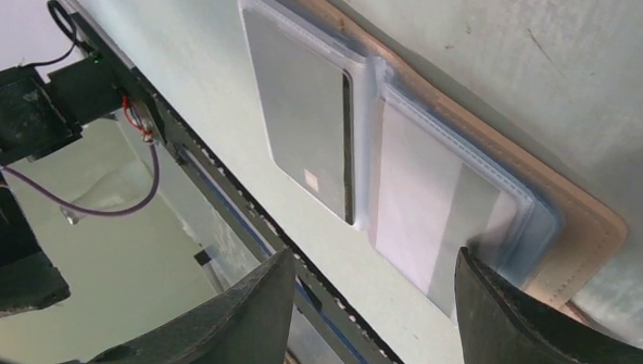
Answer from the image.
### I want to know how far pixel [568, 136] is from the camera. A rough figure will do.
10 centimeters.

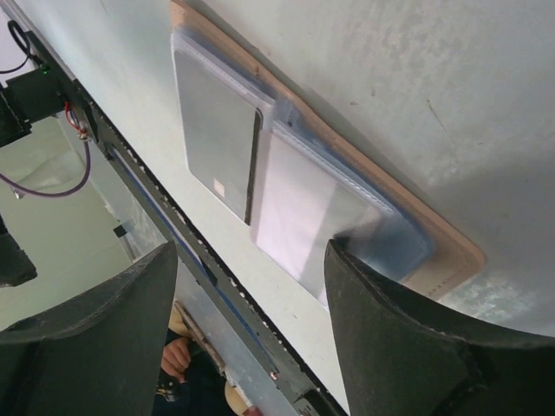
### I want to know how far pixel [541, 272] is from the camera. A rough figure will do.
10 centimeters.

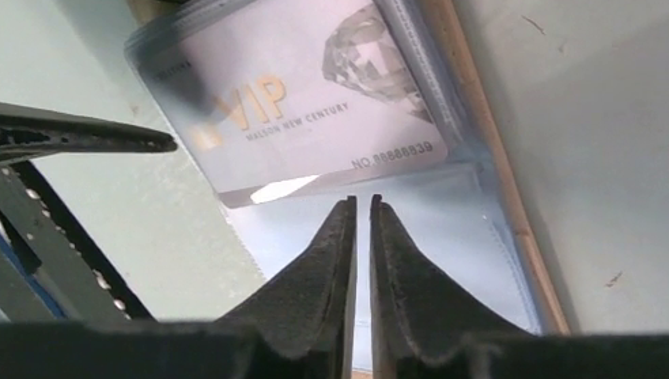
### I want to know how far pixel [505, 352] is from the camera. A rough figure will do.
3 centimeters.

